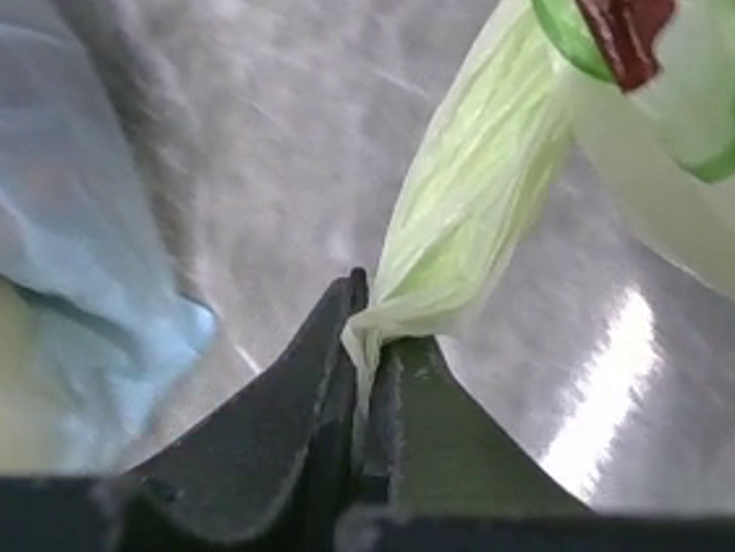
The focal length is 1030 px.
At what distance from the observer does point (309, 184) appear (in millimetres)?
272

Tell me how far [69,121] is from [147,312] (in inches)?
2.17

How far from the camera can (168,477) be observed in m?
0.083

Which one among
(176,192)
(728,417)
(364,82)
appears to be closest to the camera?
(728,417)

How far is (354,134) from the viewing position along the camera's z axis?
26.5cm

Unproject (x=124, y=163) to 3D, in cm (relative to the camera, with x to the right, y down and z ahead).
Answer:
(-6.5, -3.0, 27.5)

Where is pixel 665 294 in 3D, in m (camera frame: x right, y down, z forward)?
(0.068, 0.004, 0.232)

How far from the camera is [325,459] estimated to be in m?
0.088

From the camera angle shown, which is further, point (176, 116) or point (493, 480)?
point (176, 116)

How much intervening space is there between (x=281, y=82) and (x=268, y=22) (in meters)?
0.017

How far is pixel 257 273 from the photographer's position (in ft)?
0.921

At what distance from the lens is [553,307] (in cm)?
24.4

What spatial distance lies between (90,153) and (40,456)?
0.080m

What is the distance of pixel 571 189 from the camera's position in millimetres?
240

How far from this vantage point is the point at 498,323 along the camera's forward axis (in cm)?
25.1

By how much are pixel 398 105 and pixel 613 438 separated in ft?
0.317

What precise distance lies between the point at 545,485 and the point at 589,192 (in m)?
0.166

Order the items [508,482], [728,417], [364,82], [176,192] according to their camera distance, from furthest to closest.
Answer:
[176,192], [364,82], [728,417], [508,482]

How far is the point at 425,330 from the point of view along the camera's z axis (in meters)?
0.126

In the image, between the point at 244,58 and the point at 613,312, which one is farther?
the point at 244,58

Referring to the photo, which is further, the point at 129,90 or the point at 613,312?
the point at 129,90

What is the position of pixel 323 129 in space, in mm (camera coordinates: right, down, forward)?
(-12, -39, 269)

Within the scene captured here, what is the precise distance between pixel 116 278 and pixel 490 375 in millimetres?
99
